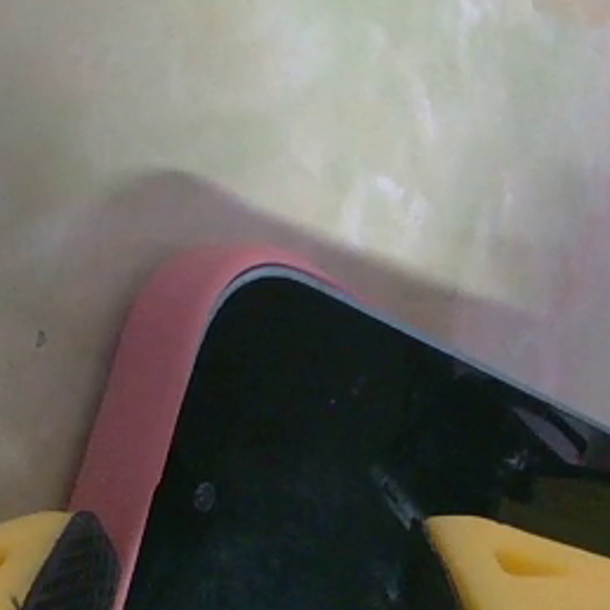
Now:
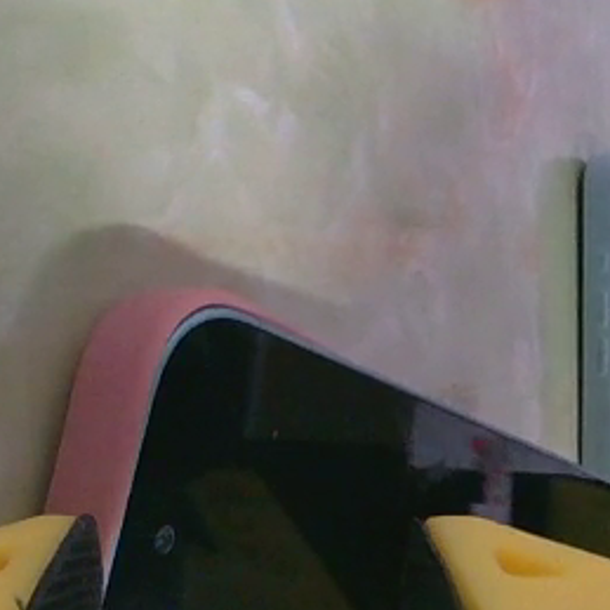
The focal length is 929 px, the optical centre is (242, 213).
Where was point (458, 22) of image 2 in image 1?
[584, 95]
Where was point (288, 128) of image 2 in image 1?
[419, 211]
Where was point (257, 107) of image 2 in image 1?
[393, 193]
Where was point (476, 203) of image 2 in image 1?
[590, 272]
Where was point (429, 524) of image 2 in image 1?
on the gripper
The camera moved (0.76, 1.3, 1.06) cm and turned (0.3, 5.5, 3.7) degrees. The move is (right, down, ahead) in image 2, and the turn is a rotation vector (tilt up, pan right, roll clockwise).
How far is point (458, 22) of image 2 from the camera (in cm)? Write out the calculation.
Match in image 1: (584, 95)
Lens distortion: small
Without the rotation = (584, 95) rotated by (-0.3, -5.5, -3.7) degrees = (478, 85)
Disparity in y = 85 − 22 = 63 px
Pixels from centre = 85 − 213 = -128 px
Depth = (focal length × move down − pixels from centre × move ahead) ÷ disparity = (929 × 1.3 − (-128) × 1.06) ÷ 63 = (1207.7 − (-135.68)) ÷ 63 = 1343.38 ÷ 63 = 21.3 cm
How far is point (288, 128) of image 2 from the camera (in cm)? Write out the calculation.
Match in image 1: (419, 211)
Lens distortion: small
Without the rotation = (419, 211) rotated by (-0.3, -5.5, -3.7) degrees = (328, 207)
Disparity in y = 207 − 128 = 79 px
Pixels from centre = 207 − 213 = -6 px
Depth = (focal length × move down − pixels from centre × move ahead) ÷ disparity = (929 × 1.3 − (-6) × 1.06) ÷ 79 = (1207.7 − (-6.36)) ÷ 79 = 1214.06 ÷ 79 = 15.4 cm
